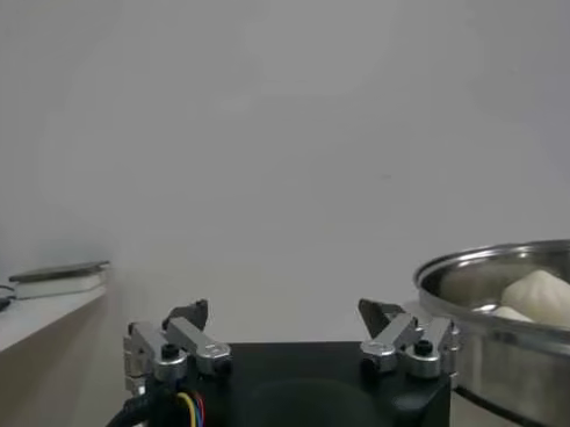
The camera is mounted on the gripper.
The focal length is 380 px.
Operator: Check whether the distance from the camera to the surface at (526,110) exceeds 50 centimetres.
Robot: yep
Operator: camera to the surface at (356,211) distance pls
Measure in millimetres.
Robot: 664 millimetres
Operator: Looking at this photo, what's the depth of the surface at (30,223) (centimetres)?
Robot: 69.1 centimetres
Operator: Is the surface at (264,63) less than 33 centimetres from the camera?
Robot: nope
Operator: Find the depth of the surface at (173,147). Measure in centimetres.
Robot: 67.2 centimetres
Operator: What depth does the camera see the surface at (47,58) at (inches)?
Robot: 26.5 inches
